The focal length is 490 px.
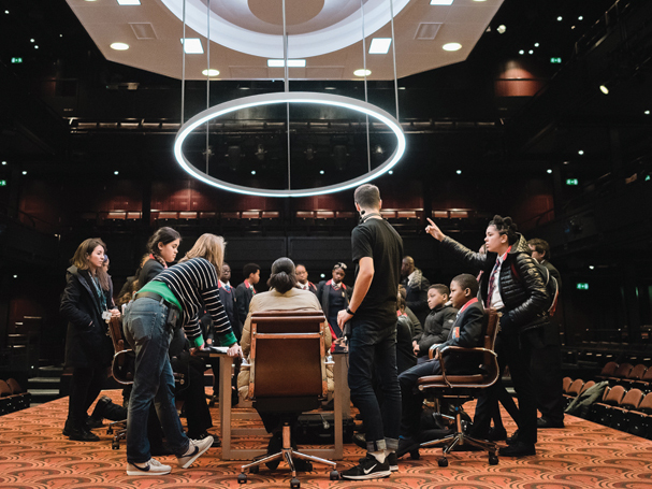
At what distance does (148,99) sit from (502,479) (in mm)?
15066

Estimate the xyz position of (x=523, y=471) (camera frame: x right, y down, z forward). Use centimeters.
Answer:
(108, 124, 274)

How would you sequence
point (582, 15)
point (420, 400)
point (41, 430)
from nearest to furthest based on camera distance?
point (420, 400), point (41, 430), point (582, 15)

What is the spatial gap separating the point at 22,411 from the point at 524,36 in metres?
15.3

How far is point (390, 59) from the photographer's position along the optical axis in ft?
19.0

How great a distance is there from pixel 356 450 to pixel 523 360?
1251 mm

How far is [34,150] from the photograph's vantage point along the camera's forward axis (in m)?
13.1

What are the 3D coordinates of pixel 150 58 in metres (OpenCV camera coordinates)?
(-2.11, -2.24, 5.85)

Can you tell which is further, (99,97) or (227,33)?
(99,97)

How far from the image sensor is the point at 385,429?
2.74 metres

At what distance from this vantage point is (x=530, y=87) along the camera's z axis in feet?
51.3

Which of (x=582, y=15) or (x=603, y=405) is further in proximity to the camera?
(x=582, y=15)

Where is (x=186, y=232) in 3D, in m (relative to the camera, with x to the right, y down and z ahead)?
(-3.88, -0.33, 13.52)

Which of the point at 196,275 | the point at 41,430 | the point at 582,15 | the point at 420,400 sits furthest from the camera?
the point at 582,15

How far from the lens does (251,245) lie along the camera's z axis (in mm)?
13346

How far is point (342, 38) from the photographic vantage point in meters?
5.42

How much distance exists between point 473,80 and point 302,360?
15418 millimetres

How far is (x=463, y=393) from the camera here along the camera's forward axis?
304cm

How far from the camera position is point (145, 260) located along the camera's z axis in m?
3.40

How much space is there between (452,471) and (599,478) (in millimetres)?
728

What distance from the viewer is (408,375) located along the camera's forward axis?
3230mm

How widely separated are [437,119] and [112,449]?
12.3 metres

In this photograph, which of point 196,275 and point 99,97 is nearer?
point 196,275
